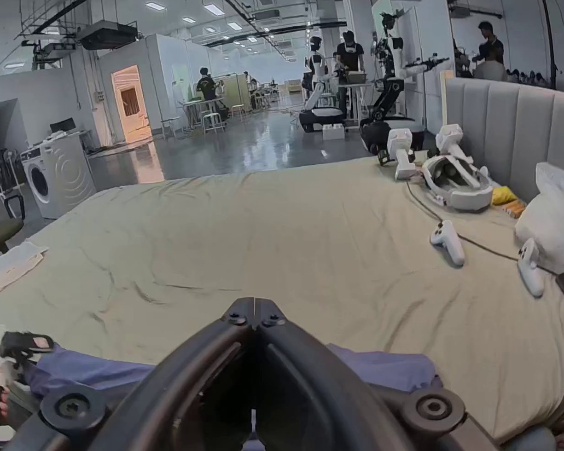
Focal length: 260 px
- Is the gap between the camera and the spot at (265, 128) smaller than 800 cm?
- yes
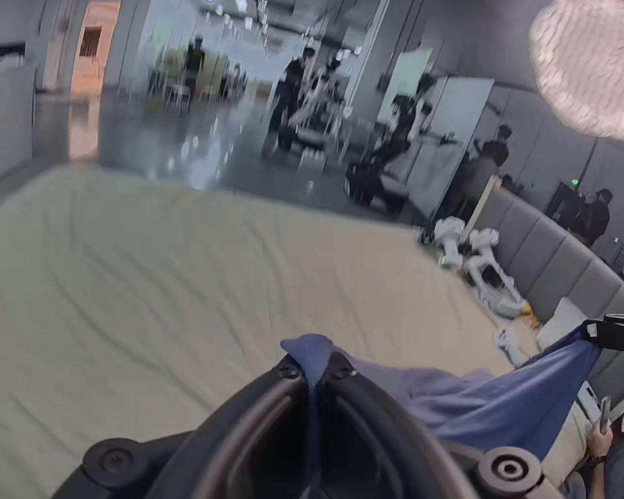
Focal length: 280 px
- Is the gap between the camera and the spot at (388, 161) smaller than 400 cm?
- yes
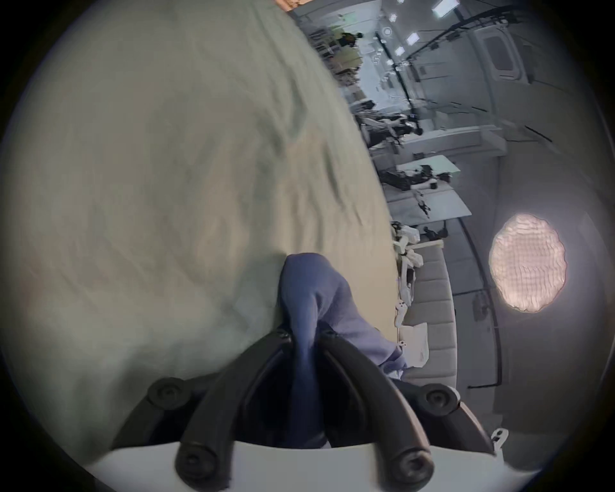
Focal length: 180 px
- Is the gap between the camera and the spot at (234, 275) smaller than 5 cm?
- no
